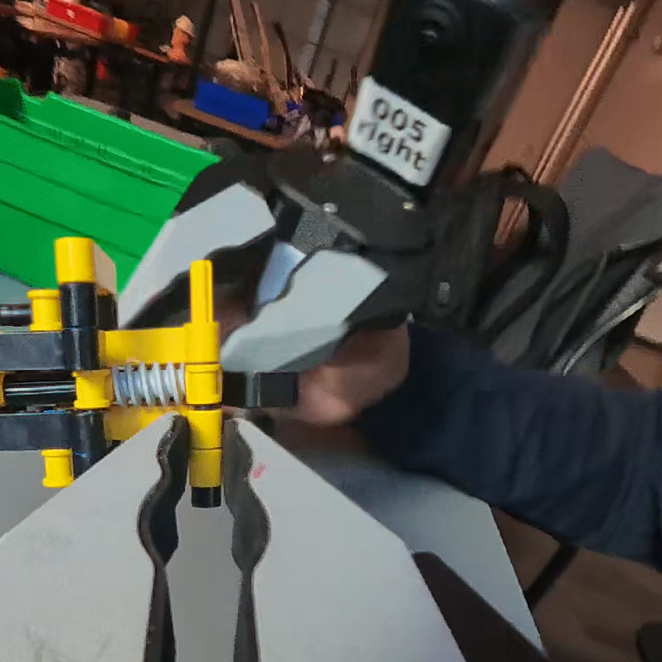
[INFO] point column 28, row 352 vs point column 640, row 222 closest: point column 28, row 352
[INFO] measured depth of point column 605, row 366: 1305 mm
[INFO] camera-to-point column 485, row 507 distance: 425 mm
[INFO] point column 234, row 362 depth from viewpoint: 203 mm
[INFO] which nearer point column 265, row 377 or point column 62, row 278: point column 62, row 278
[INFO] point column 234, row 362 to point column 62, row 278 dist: 80 mm
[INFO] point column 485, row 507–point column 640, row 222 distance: 874 mm
